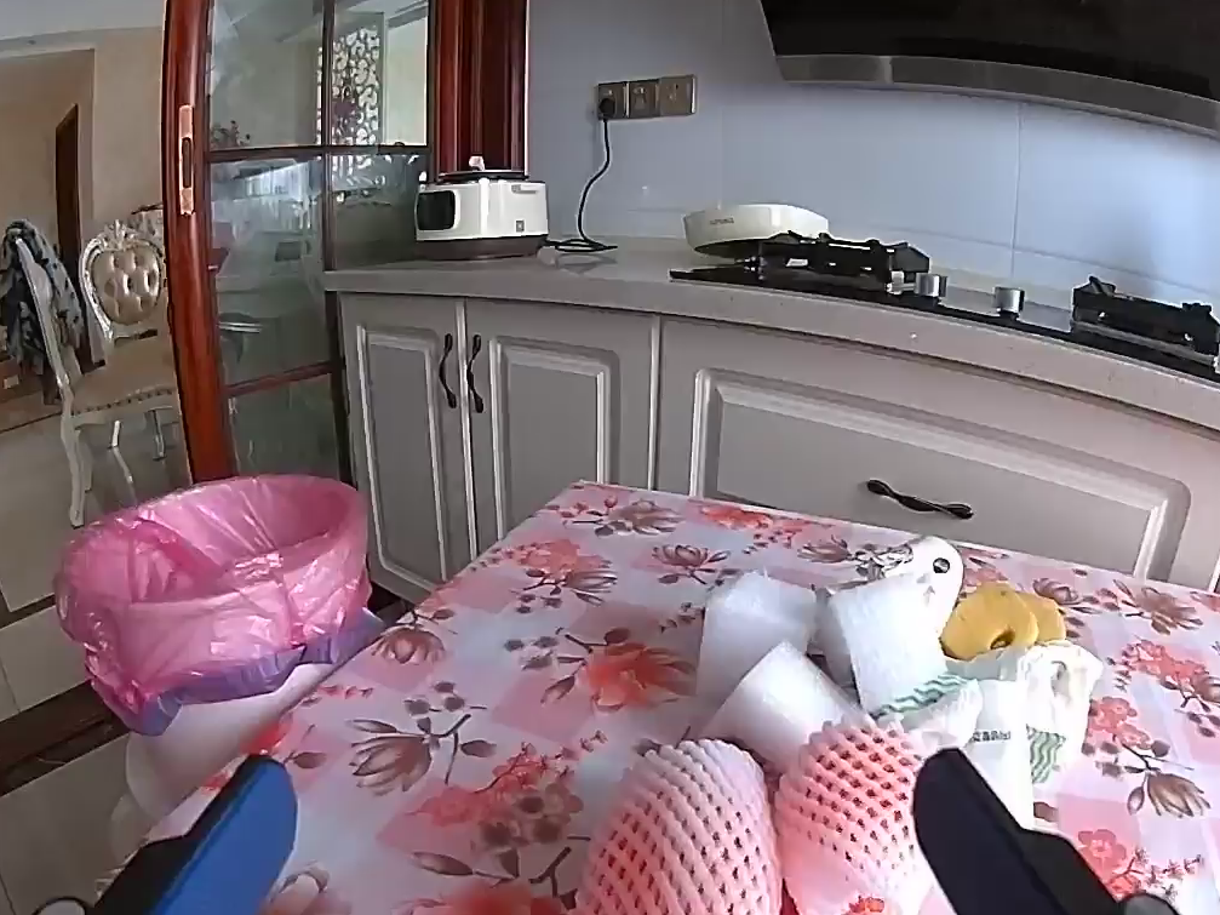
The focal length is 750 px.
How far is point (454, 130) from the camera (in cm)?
157.3
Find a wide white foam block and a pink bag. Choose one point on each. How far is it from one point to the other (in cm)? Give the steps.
Wide white foam block: pixel (752, 615), depth ≈ 42.8 cm
Pink bag: pixel (200, 593), depth ≈ 42.0 cm
Gap in the image plane ≈ 33.9 cm
Depth gap = 42.8 - 42.0 = 0.8 cm
Total distance = √(gap in the image plane² + depth gap²) = √(33.9² + 0.8²) = 33.9 cm
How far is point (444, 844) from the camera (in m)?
0.349
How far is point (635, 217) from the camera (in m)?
1.533
